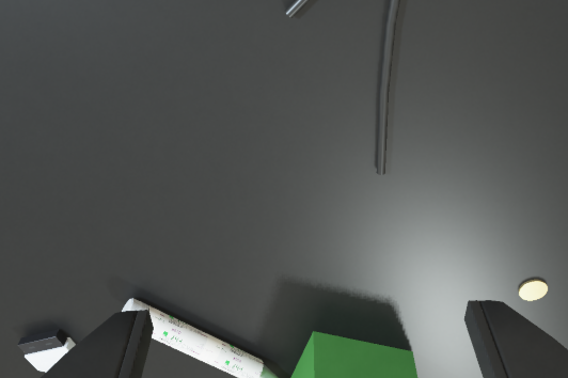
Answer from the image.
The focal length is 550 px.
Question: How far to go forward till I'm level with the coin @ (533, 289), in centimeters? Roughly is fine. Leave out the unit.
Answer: 20

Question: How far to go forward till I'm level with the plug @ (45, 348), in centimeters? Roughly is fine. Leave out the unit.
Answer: 20

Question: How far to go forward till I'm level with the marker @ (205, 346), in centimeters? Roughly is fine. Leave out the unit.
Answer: 19

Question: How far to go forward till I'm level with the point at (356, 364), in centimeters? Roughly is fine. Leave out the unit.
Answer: 18

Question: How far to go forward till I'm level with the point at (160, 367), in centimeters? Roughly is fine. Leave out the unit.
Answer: 21

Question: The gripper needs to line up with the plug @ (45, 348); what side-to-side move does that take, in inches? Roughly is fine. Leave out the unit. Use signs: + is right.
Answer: -7

